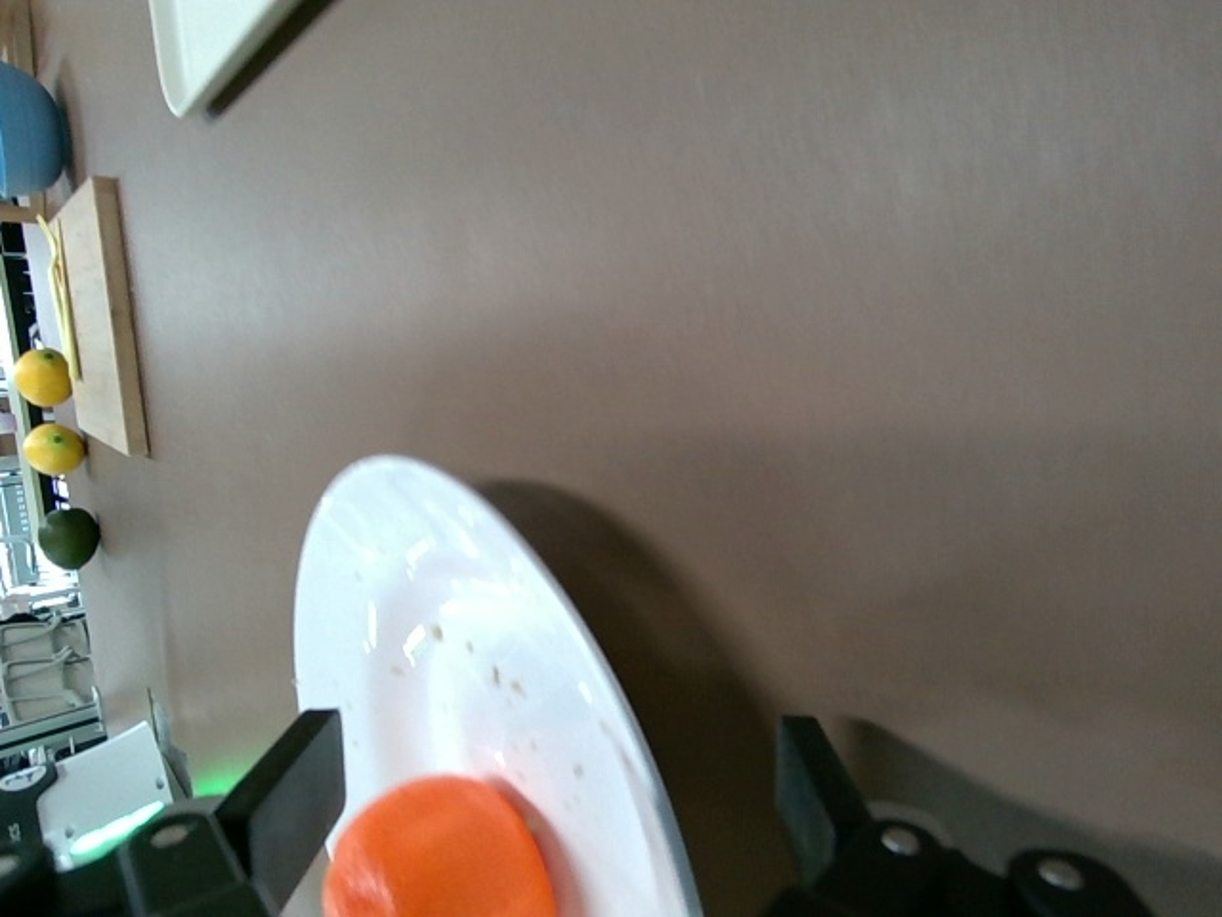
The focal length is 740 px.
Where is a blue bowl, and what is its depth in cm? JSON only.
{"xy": [31, 119], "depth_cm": 75.5}
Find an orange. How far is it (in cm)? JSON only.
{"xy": [440, 849], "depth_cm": 21.6}
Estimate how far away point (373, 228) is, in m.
0.287
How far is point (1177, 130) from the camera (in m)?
0.103
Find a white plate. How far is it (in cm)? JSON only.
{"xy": [455, 660], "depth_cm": 27.0}
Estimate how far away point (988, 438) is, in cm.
12.8
